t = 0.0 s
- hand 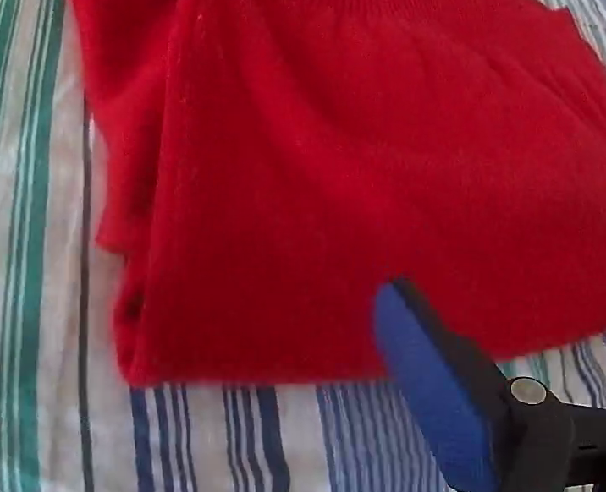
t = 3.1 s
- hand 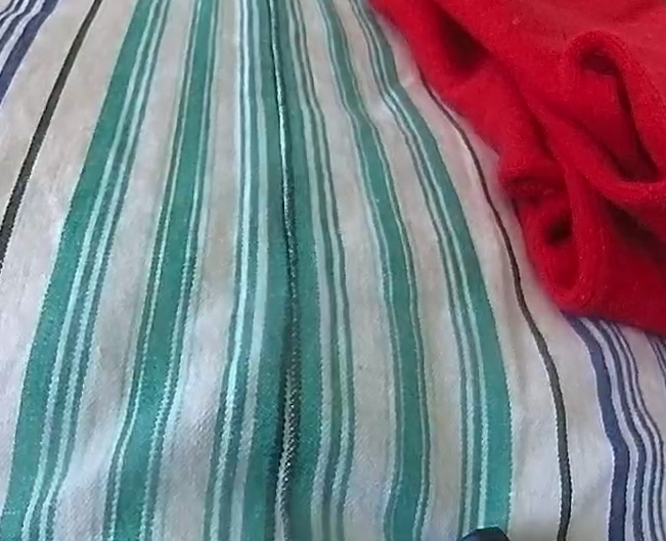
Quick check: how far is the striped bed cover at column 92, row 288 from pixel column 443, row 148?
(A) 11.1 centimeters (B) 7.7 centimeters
A
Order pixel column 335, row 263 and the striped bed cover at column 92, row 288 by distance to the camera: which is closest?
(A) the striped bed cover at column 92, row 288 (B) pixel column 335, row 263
A
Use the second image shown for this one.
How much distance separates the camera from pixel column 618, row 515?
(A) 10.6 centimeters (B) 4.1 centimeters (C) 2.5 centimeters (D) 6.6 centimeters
A
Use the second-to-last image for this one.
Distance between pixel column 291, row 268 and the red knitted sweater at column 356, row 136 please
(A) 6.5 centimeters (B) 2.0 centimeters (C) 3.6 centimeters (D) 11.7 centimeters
A
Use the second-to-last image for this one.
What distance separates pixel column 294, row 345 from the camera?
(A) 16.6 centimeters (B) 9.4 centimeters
A
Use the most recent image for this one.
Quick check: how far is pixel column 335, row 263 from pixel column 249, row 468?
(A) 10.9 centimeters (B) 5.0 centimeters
B
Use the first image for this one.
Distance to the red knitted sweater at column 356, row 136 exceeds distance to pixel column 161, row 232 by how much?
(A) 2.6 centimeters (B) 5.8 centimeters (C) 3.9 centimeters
B
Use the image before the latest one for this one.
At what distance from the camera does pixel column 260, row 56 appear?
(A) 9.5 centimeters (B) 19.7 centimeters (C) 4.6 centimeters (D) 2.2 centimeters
B
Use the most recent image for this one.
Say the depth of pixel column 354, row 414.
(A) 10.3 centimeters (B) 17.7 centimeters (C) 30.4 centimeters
A
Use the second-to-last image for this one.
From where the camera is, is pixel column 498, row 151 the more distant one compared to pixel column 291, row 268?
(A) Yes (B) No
A
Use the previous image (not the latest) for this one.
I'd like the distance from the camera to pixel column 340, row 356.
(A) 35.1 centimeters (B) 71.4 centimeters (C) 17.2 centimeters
C
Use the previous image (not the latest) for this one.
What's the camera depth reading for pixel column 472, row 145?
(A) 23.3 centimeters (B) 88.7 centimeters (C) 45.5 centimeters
A
